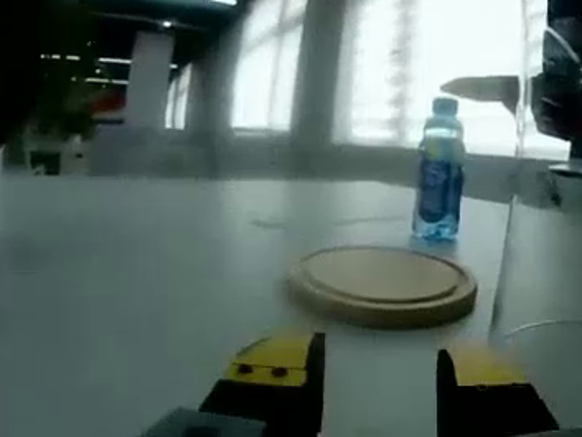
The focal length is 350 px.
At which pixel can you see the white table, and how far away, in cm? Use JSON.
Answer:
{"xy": [101, 284], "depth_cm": 28.9}

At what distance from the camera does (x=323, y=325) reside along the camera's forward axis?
0.246 meters

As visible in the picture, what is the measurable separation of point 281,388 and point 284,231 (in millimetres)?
465

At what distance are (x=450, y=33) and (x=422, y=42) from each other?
0.633ft

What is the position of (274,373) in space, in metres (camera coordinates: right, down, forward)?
(-0.007, 0.045, 0.096)

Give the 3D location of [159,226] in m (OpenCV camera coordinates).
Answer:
(-0.210, 0.015, 0.523)

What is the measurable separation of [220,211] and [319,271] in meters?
0.416

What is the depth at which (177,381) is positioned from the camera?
0.563 ft

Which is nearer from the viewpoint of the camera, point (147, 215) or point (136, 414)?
point (136, 414)

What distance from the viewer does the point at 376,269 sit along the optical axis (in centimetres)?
31.8

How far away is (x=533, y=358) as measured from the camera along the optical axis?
174mm

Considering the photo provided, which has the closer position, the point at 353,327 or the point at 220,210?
the point at 353,327

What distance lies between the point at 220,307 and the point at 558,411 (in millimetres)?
243

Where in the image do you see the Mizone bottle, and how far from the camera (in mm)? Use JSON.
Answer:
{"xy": [434, 172], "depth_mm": 474}

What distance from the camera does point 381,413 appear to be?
149mm

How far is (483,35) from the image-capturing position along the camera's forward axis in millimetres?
1319

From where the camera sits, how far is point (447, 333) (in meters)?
0.223

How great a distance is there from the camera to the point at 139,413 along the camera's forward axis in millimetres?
141

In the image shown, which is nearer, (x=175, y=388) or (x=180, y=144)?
(x=175, y=388)
